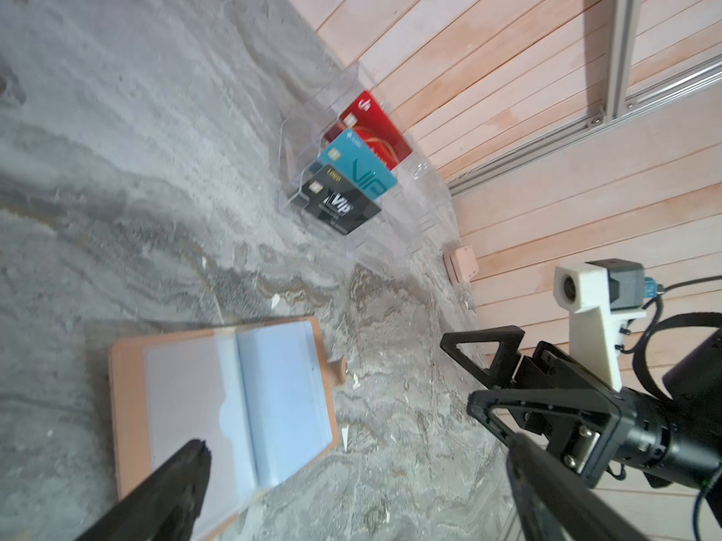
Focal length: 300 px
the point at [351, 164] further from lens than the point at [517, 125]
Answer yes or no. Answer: No.
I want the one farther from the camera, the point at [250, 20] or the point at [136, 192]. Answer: The point at [250, 20].
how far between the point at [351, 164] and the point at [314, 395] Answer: 20 centimeters.
